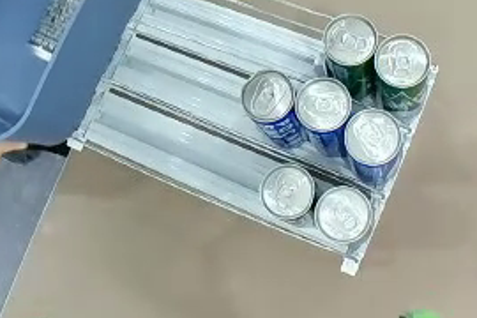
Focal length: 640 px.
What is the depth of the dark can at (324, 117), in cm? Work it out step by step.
True size ~ 4.4 cm
Edges: (299, 117), (348, 117)
Size in pixels = 348 - 299 = 49 px
Depth = focal length * true size / size in pixels = 640 * 4.4 / 49 = 57.5 cm
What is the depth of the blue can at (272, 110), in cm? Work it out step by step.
True size ~ 4.1 cm
Edges: (251, 116), (294, 105)
Size in pixels = sqrt((294 - 251)**2 + (116 - 105)**2) = 44 px
Depth = focal length * true size / size in pixels = 640 * 4.1 / 44 = 59.6 cm
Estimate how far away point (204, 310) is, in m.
0.699
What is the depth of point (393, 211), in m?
0.675
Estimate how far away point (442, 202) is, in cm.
66.5
